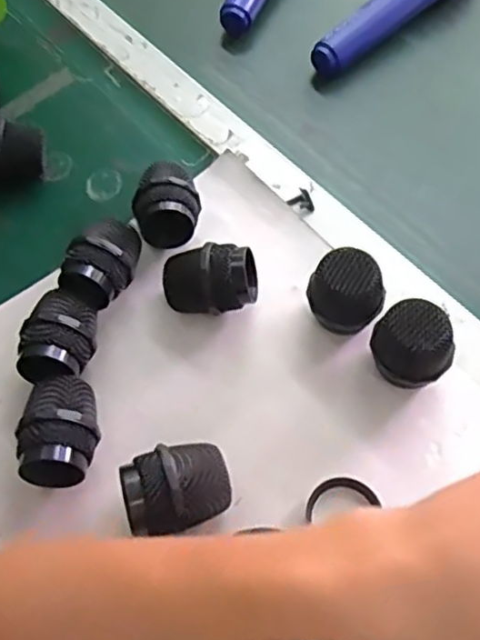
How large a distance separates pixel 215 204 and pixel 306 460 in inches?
7.88

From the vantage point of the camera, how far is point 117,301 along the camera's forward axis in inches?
18.46

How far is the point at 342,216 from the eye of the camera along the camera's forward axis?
1.628 ft

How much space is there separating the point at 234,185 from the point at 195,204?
0.05 meters

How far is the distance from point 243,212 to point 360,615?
1.050ft

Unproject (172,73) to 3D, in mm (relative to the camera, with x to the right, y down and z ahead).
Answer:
(-61, -222, 567)

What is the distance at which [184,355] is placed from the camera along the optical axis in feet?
1.47

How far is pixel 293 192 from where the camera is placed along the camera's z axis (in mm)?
501

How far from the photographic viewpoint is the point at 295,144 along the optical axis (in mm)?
534

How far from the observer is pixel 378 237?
0.49 m

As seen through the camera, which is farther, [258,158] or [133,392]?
[258,158]

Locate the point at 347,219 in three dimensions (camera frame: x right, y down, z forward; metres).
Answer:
(0.082, -0.077, 0.496)

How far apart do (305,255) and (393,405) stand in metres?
0.12

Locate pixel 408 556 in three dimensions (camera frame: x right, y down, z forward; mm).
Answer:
(56, 79, 231)

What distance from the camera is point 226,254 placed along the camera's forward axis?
42.8 cm

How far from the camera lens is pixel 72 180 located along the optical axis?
20.81 inches

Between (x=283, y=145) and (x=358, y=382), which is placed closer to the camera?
(x=358, y=382)

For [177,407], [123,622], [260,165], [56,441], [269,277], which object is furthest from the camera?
[260,165]

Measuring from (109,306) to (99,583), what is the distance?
210mm

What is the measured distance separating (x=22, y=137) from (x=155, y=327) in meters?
0.19

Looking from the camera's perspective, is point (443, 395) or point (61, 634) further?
point (443, 395)

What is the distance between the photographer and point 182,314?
1.510 ft

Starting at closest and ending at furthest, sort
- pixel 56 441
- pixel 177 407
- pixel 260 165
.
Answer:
pixel 56 441 → pixel 177 407 → pixel 260 165
